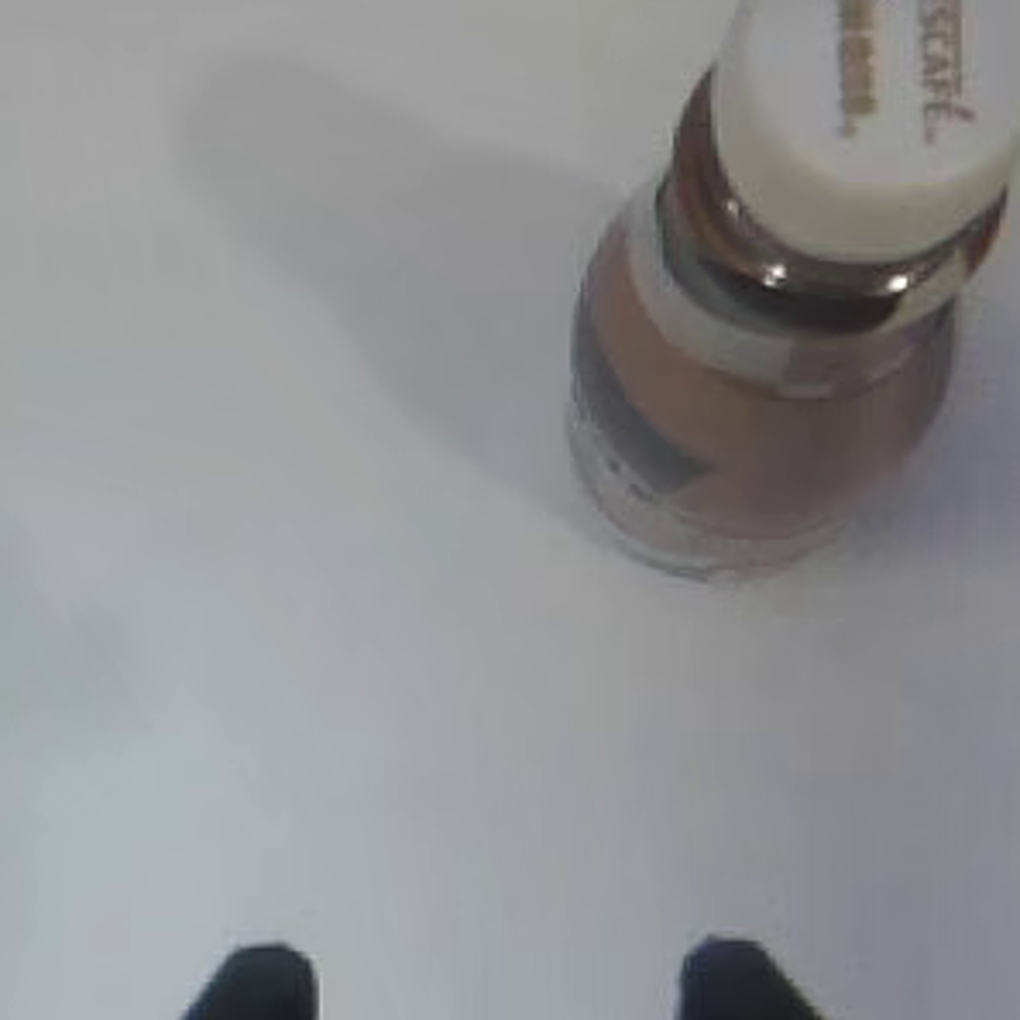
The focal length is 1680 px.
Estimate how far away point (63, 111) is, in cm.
34.4
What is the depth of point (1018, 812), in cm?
31.6
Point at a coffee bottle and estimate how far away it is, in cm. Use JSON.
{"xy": [805, 248], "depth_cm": 18.0}
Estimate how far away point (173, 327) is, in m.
0.337
